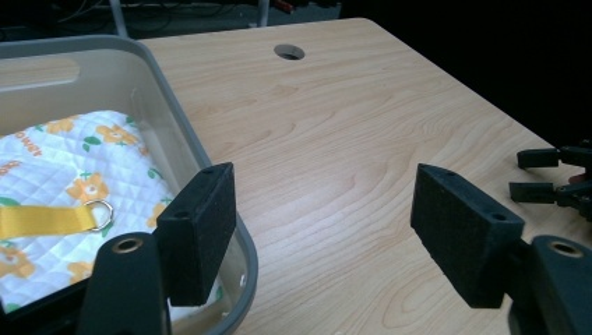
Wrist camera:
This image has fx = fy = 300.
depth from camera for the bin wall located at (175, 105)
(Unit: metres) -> Roughly 0.219 m
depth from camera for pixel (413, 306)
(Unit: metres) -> Roughly 0.246 m
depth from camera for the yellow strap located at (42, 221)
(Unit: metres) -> Roughly 0.193 m
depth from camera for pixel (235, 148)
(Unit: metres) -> Roughly 0.324 m
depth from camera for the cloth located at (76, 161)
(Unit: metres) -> Roughly 0.236 m
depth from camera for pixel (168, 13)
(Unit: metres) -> Roughly 1.779 m
